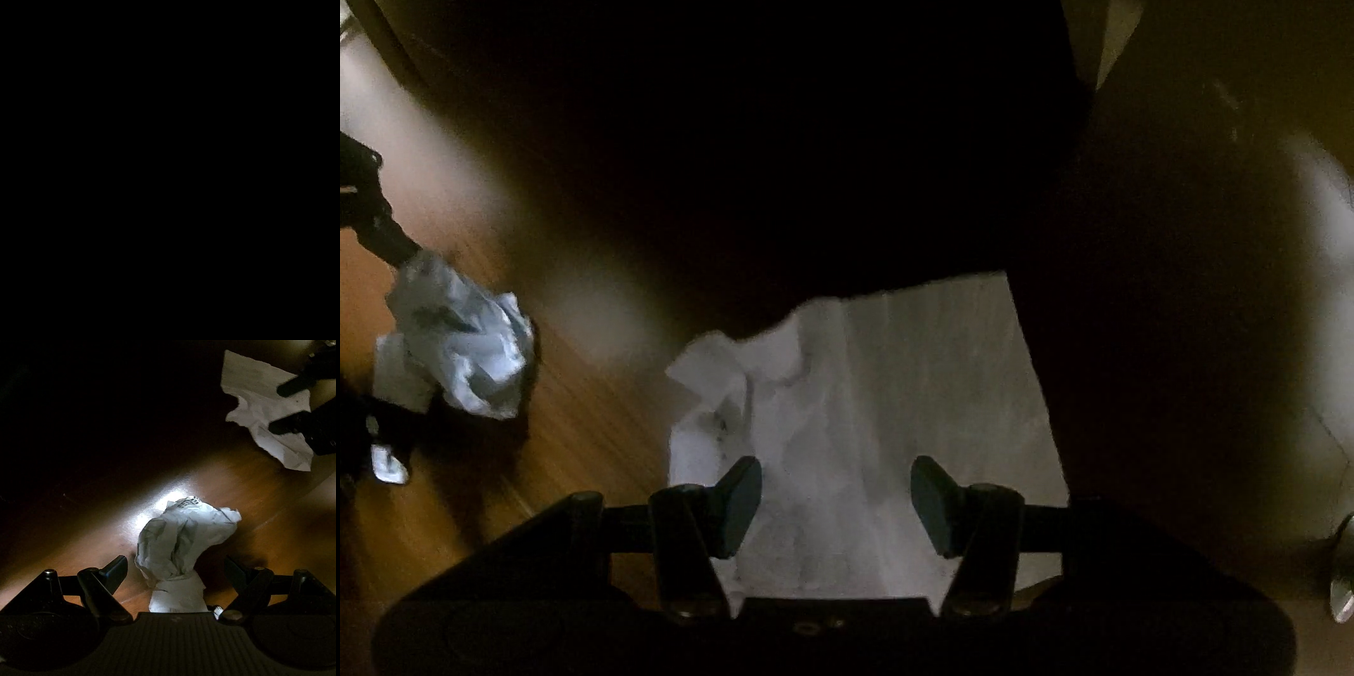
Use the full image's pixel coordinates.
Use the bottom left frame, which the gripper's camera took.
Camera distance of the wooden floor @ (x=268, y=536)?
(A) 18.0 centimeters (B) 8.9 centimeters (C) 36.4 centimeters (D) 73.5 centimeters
(A) 18.0 centimeters
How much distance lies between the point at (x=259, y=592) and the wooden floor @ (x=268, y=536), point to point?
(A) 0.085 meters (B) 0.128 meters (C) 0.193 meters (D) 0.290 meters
(B) 0.128 meters
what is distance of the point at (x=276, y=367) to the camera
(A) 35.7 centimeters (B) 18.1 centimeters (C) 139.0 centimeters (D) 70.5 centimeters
(B) 18.1 centimeters
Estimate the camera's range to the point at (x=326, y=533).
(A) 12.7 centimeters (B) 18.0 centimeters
(B) 18.0 centimeters
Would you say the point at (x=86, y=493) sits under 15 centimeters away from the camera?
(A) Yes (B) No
(B) No
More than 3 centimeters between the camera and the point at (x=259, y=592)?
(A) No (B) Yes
(B) Yes
